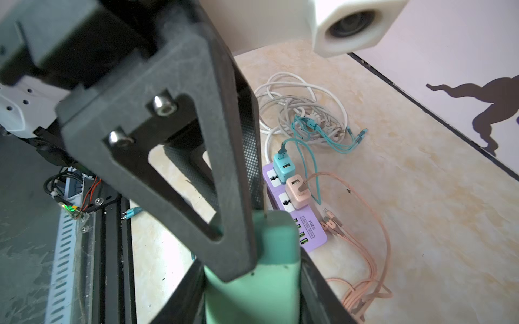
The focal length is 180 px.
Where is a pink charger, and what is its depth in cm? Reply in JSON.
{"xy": [297, 190], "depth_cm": 28.3}
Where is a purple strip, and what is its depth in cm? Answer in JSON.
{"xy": [311, 229], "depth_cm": 29.5}
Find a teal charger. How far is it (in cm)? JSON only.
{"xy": [283, 166], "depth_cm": 31.1}
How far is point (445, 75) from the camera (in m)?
0.424
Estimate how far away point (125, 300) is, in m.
0.292
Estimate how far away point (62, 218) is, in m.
0.367
